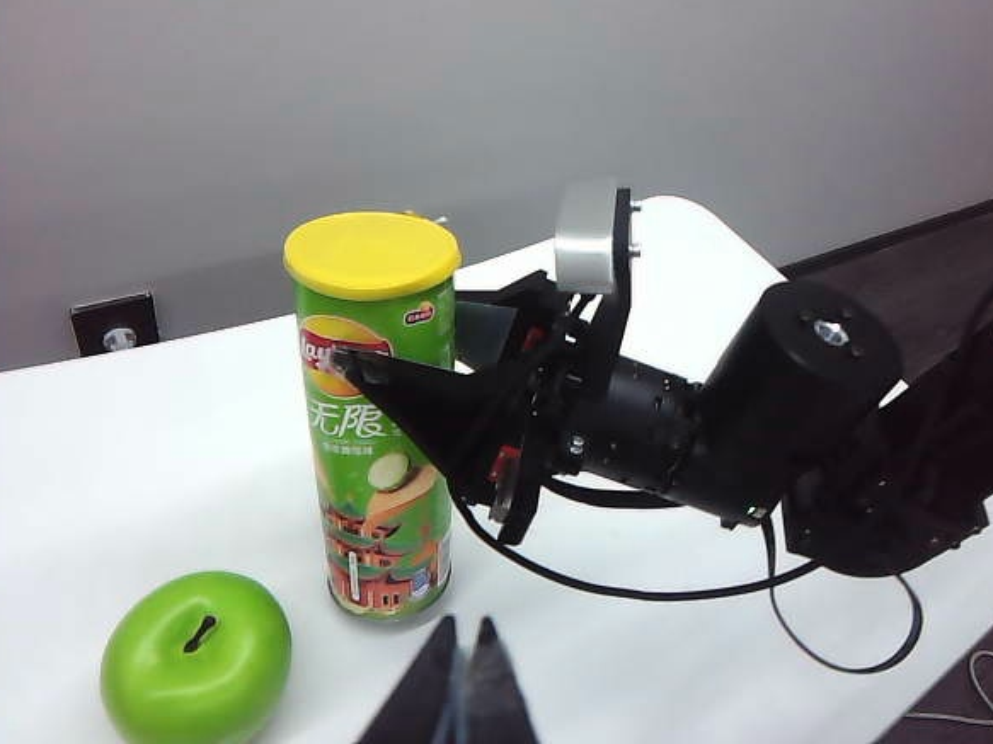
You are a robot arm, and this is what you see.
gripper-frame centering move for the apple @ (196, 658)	Left by 13.9 centimetres and down by 20.2 centimetres.
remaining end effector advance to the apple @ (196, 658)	15.9 centimetres.
